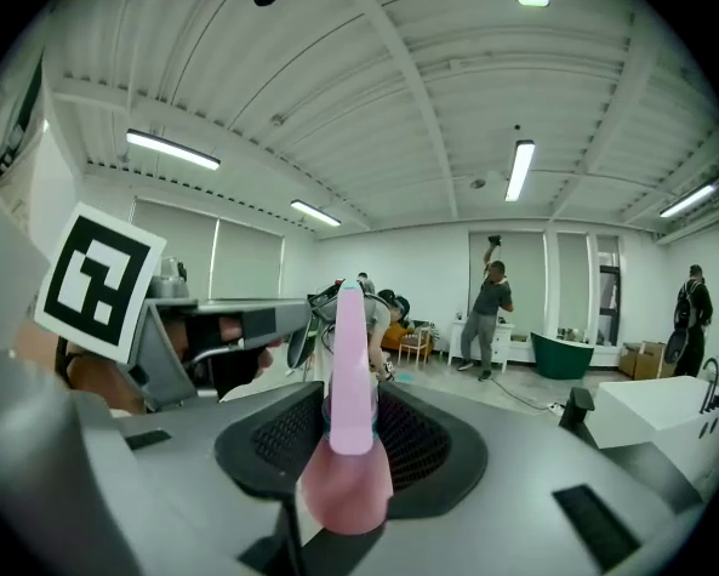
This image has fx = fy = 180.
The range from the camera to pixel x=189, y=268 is 279.0 cm.
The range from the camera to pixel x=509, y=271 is 301.5 cm.
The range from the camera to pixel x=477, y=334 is 260.9 cm.
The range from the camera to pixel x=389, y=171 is 238.0 cm.
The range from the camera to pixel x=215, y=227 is 312.6 cm.
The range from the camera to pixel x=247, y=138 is 163.5 cm.
